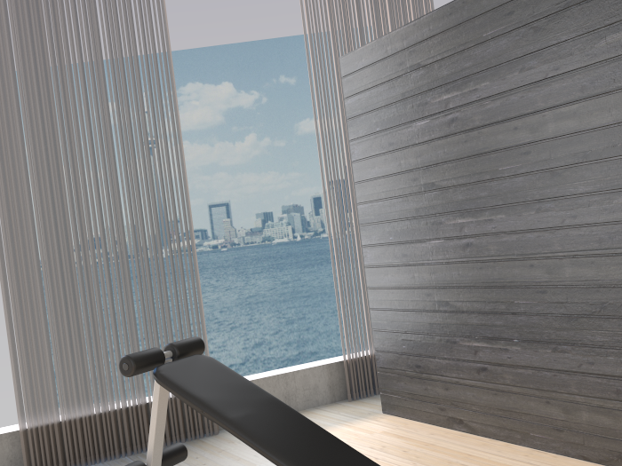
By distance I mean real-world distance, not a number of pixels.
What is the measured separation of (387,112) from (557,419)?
185 centimetres

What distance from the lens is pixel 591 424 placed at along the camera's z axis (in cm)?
332

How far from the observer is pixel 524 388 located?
365cm

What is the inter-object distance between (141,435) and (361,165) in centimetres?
200

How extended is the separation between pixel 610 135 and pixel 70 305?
288cm

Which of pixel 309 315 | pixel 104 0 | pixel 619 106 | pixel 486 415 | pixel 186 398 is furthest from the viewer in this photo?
pixel 309 315

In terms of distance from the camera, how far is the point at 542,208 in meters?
3.44

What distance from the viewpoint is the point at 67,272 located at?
433 cm

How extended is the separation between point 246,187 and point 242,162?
3.56ft

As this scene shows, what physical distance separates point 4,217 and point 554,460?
9.87 ft

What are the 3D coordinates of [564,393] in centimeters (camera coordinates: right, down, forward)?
(111, 70, 344)

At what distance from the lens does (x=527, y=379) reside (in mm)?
3625

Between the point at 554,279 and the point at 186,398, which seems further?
the point at 554,279

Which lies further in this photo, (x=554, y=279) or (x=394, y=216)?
(x=394, y=216)

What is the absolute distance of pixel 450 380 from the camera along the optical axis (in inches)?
162

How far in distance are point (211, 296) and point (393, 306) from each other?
2991cm

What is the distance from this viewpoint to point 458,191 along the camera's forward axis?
3.91 meters

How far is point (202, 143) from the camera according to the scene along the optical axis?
111 ft

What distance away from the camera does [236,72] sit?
33973mm

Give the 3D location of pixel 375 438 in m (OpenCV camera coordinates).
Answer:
(0.34, 1.09, 4.14)

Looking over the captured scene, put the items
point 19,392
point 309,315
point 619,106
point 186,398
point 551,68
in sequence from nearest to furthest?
1. point 186,398
2. point 619,106
3. point 551,68
4. point 19,392
5. point 309,315

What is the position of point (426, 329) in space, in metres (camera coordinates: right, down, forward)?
(0.62, 0.52, 4.24)

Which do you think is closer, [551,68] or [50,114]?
[551,68]
